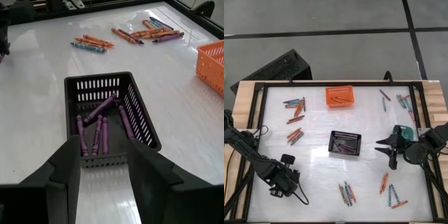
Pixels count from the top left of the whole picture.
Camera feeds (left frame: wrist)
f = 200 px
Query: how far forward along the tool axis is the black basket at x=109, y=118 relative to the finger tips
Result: about 0.219 metres
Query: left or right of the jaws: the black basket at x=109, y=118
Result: right
